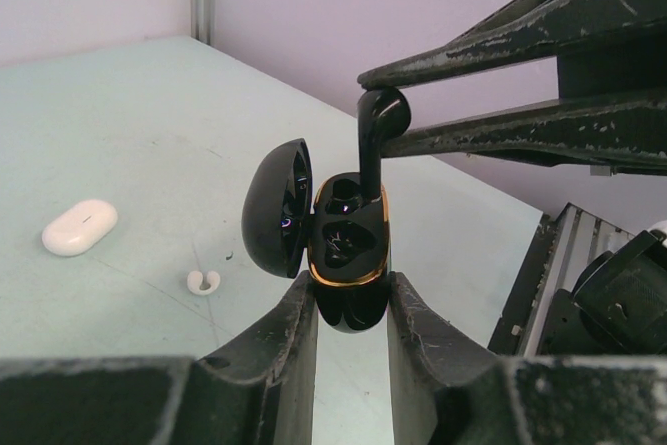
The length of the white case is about 6 cm.
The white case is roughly 4 cm across.
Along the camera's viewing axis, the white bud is 38 cm out.
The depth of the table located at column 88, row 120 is 52 cm.
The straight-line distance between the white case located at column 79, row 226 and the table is 22 cm.
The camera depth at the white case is 37 cm.
